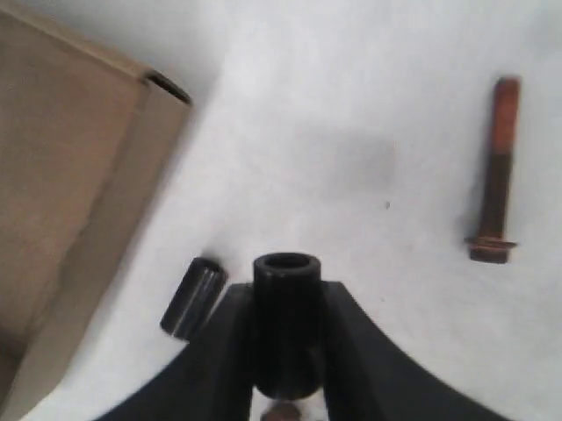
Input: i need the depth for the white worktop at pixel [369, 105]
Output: 8.4 inches
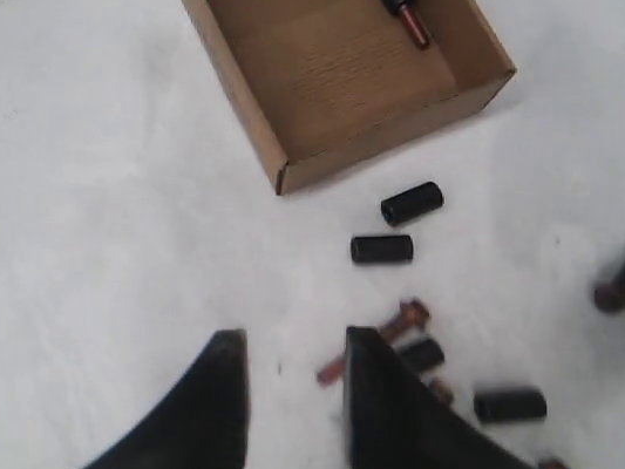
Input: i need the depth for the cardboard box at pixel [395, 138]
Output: 13.4 inches
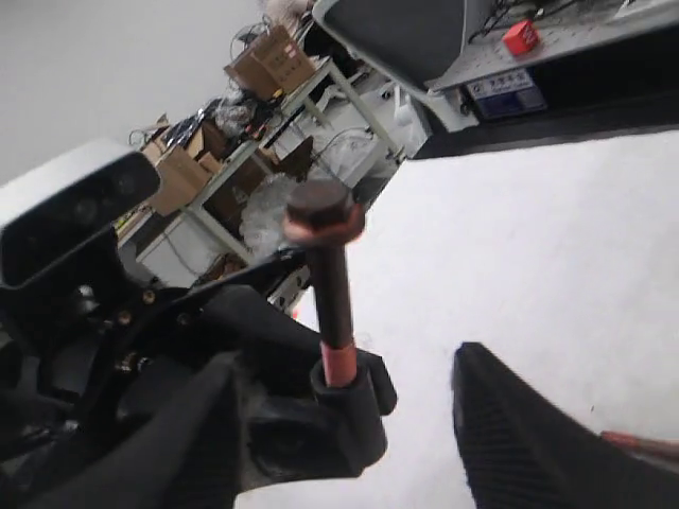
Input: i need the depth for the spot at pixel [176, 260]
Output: 103.1 inches
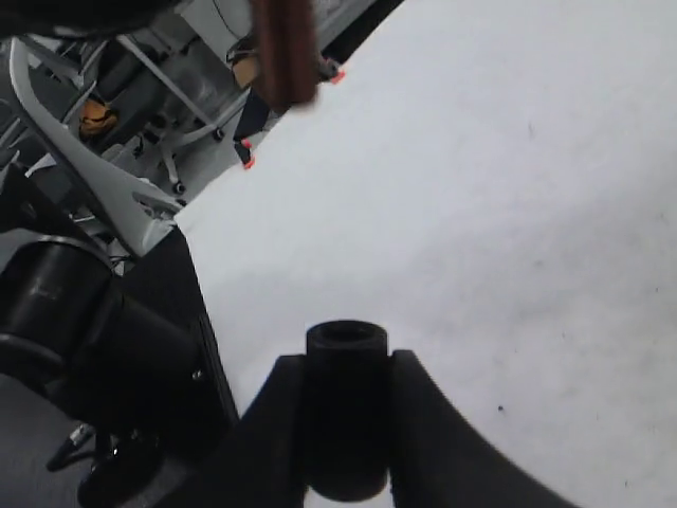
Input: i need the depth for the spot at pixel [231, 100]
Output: 110.0 inches
